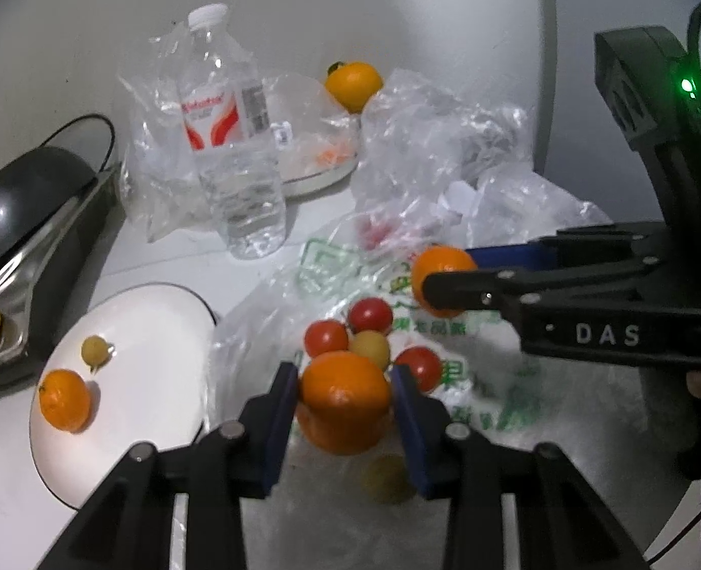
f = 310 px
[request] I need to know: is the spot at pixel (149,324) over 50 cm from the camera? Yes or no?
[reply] No.
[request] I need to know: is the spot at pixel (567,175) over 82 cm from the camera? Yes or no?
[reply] No.
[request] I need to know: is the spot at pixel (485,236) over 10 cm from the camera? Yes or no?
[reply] Yes.
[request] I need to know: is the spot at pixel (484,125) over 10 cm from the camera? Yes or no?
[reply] Yes.
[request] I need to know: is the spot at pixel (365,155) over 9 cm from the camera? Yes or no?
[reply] Yes.
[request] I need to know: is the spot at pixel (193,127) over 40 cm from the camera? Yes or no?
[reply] No.
